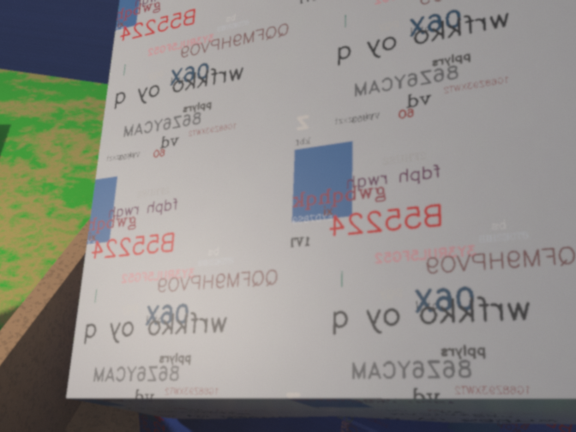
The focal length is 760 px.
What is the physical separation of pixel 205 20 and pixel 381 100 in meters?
0.080

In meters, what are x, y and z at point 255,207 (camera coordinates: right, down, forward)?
(-0.010, -0.003, 0.240)

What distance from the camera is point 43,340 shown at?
290mm

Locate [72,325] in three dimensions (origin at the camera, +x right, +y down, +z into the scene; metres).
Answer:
(-0.091, 0.046, 0.315)

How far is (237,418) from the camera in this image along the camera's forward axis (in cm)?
28.3

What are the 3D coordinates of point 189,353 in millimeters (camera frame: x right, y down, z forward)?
(-30, 42, 232)

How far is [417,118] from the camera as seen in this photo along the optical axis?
8.96 inches

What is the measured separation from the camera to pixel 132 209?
10.20 inches

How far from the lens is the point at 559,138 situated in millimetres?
209

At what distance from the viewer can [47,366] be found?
11.73 inches

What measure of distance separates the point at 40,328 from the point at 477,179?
6.79 inches

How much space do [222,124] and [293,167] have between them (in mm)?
33

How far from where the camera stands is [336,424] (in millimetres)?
258

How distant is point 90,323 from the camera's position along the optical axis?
0.250m

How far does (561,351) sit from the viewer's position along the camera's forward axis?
7.50 inches
